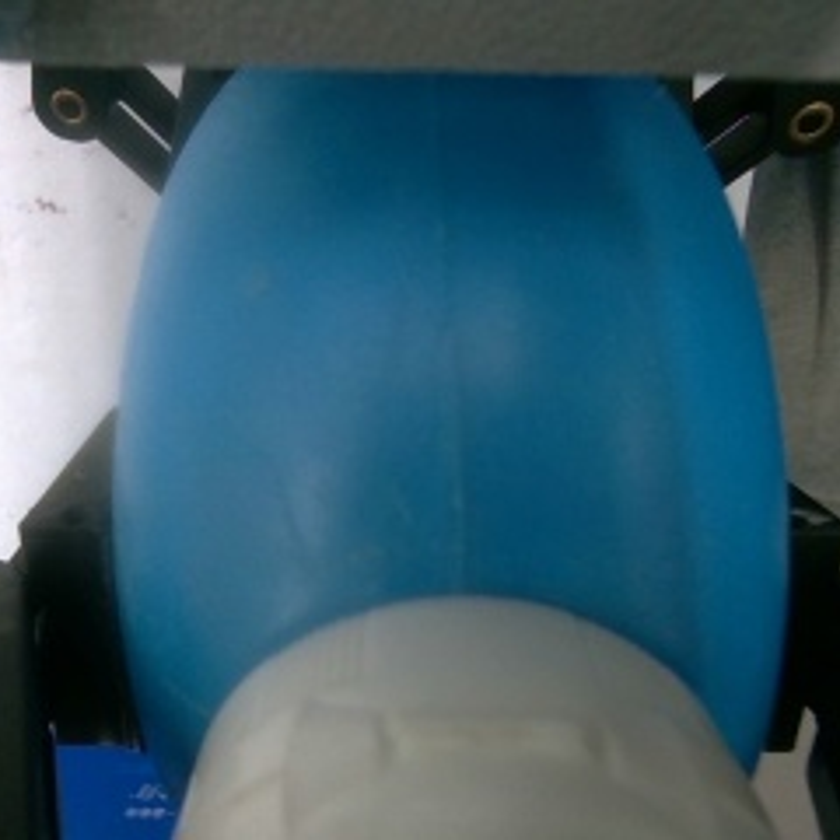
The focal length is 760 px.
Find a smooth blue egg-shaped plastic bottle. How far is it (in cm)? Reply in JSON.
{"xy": [449, 390], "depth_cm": 6.3}
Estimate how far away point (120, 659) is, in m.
0.08
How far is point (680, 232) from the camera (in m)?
0.07
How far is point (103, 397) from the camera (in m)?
0.25
